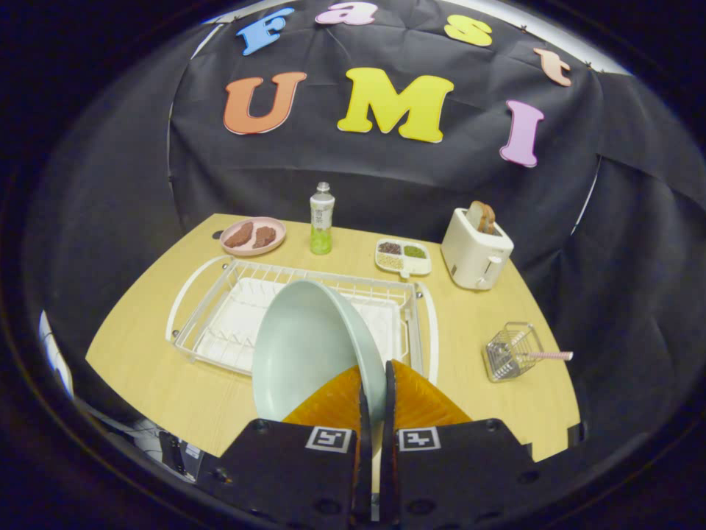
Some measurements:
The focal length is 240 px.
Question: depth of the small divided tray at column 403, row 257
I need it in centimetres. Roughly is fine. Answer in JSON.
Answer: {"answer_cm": 65}

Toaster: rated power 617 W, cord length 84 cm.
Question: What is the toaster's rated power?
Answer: The toaster's rated power is 617 W.

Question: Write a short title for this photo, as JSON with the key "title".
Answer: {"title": "Gripper Holding a Dish Above a Drying Rack"}

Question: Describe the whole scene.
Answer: A gripper with orange fingers holds a pale dish over a wire rack on a light wooden table. Around the rack are a bottle, a toaster with bread in it, a divided dish, a plate of brown food and a small wire basket. Behind the table hangs a black cloth decorated with colourful letters.

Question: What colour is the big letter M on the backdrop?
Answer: The big letter M is yellow.

